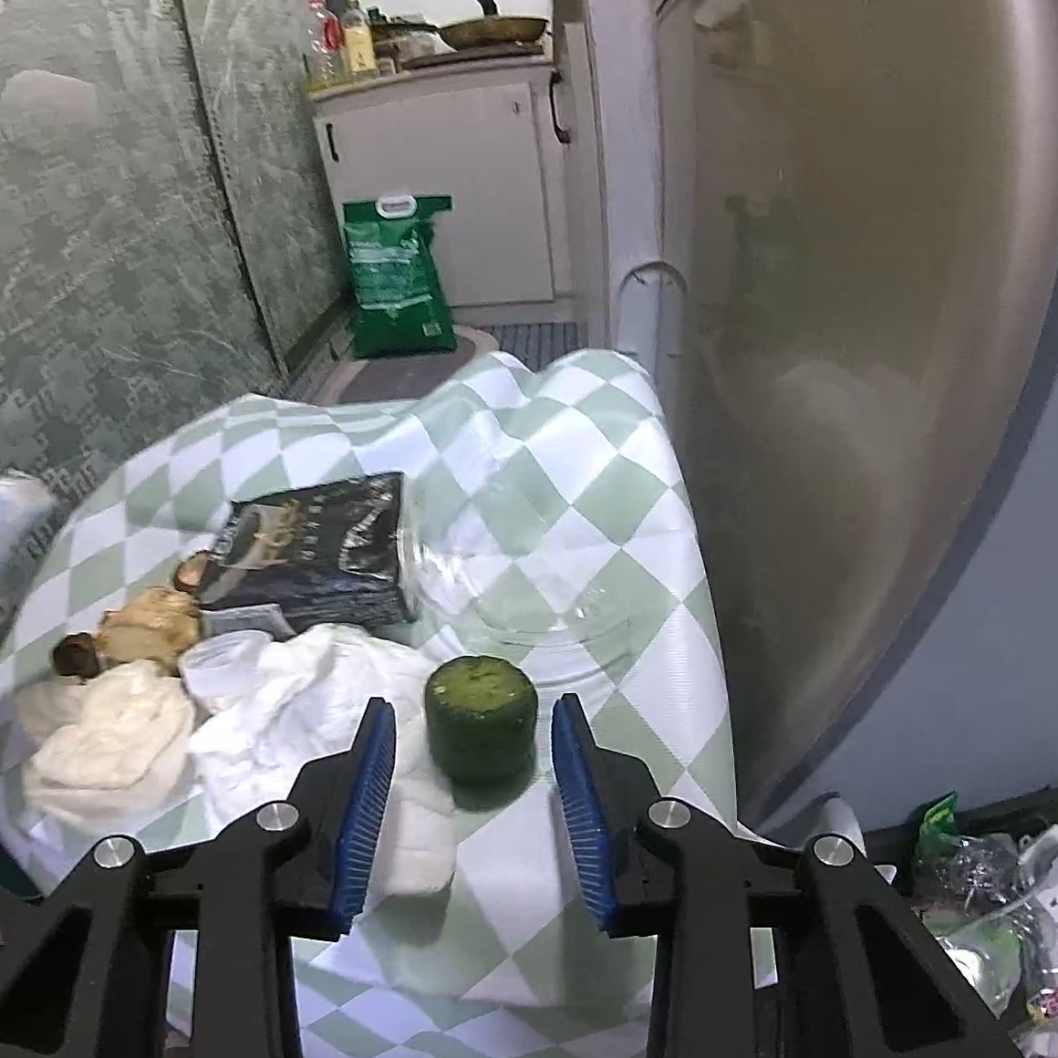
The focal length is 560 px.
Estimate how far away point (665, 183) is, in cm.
36.8
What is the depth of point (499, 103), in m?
0.96
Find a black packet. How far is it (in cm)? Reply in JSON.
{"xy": [319, 543], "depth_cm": 17.3}
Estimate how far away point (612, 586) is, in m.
0.17
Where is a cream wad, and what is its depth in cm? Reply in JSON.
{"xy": [109, 743], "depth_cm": 13.5}
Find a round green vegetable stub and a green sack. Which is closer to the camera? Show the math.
Round green vegetable stub: pixel (481, 725), depth ≈ 12.5 cm
Green sack: pixel (397, 278), depth ≈ 122.5 cm
Depths: 12.5 < 122.5
Closer: round green vegetable stub
